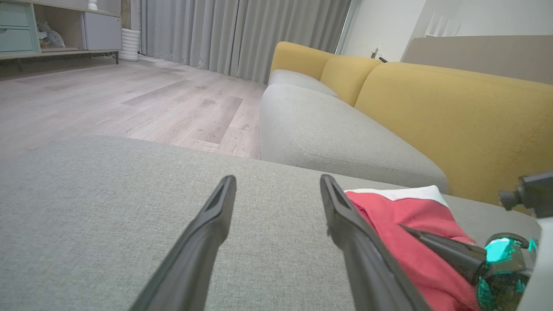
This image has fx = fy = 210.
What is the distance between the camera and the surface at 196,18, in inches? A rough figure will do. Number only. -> 118
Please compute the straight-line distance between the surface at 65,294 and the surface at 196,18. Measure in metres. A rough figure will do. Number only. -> 3.75
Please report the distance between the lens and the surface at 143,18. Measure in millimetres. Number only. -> 2955
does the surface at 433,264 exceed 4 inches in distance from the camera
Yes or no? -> Yes.
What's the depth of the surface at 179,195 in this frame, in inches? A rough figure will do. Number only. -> 9
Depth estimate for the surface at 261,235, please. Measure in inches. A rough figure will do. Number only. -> 8
